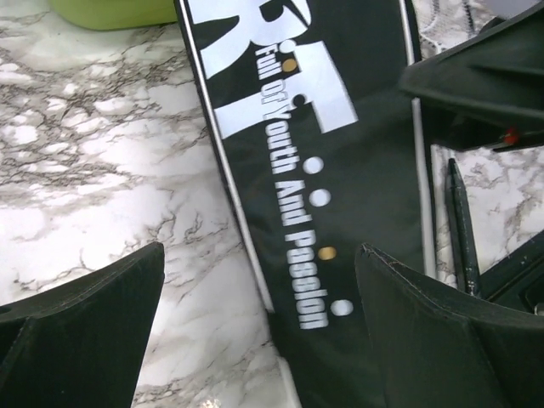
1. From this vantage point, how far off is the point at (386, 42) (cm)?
23.9 centimetres
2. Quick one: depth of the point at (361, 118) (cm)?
23.5 centimetres
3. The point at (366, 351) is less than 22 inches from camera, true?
yes
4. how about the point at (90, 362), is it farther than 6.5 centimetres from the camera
yes
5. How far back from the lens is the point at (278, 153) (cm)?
25.1 centimetres
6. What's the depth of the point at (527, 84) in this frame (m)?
0.170 metres
